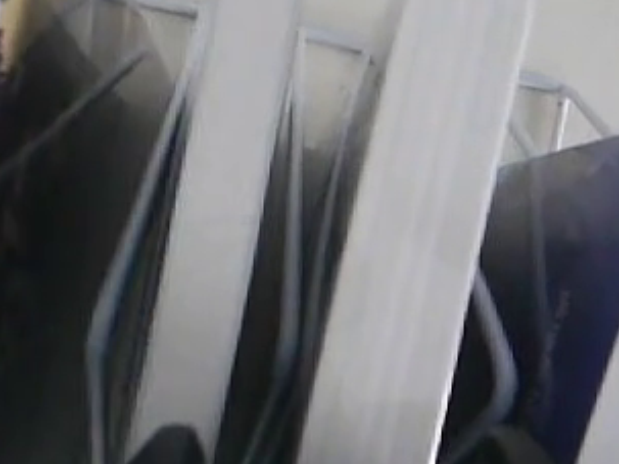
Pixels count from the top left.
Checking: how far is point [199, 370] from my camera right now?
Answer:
4.9 inches
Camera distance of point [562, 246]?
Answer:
6.8 inches
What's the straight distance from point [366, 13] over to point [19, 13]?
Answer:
8.9 inches
